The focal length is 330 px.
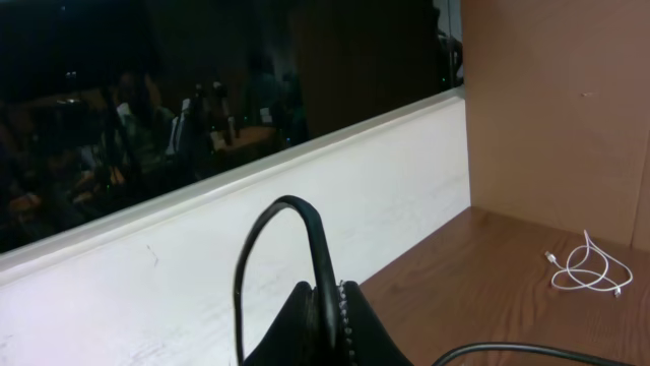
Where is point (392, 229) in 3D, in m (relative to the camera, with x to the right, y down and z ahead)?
(0.171, 0.120, 0.866)

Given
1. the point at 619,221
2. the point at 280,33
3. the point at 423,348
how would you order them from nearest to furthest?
the point at 423,348, the point at 280,33, the point at 619,221

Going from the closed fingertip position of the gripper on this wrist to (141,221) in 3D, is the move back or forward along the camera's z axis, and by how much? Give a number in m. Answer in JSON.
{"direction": "forward", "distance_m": 0.406}

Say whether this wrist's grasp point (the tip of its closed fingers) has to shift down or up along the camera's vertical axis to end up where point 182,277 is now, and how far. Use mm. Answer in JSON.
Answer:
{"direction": "down", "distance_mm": 124}

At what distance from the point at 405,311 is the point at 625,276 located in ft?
1.553

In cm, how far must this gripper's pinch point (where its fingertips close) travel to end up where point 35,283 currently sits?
52.9

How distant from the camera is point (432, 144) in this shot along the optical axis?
901 millimetres

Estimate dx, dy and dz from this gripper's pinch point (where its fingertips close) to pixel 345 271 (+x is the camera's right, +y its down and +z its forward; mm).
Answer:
(45, 177, 693)

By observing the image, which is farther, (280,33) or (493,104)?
(493,104)

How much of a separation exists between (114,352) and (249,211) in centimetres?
30.0

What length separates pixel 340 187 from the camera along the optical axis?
731mm

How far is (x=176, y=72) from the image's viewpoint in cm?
59.5

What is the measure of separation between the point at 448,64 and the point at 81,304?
3.390 ft

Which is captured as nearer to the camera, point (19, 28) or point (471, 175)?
point (19, 28)

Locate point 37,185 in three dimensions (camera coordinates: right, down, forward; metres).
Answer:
(-0.449, 0.003, 0.504)

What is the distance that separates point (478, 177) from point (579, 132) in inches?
11.82

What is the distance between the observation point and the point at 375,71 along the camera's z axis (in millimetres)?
874

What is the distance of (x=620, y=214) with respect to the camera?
0.764 metres

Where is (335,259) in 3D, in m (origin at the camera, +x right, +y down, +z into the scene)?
(0.019, 0.176, 0.762)

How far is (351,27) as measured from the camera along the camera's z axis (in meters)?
0.804

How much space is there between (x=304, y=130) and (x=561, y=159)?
64.5 cm

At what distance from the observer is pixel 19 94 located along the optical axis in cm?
47.9

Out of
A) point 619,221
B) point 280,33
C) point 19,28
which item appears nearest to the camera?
point 19,28

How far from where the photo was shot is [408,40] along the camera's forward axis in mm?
928

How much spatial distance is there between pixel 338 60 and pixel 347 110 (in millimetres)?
122

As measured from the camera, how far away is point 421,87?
994mm

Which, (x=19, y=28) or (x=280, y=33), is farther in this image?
(x=280, y=33)
